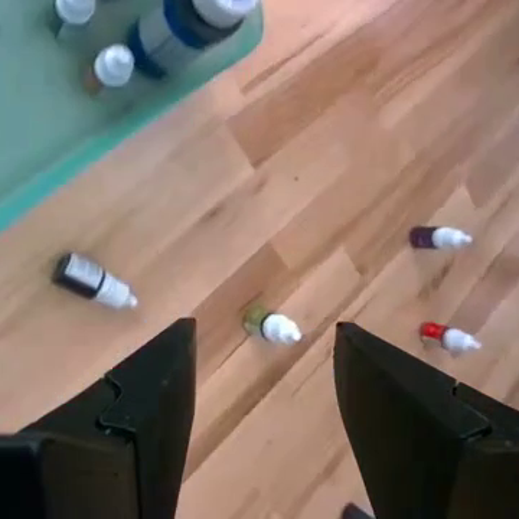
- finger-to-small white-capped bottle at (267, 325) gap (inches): 7.3
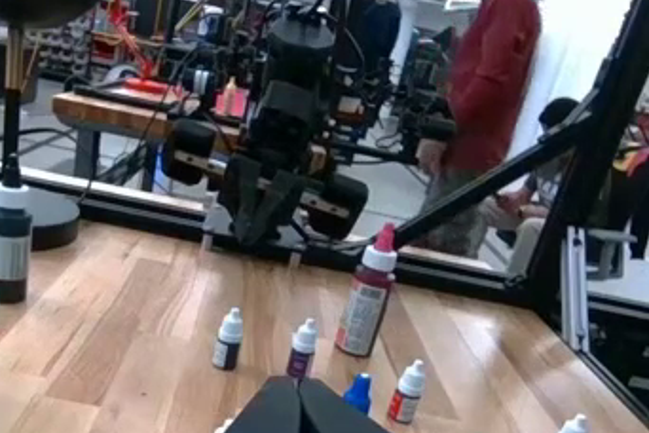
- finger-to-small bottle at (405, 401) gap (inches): 12.6
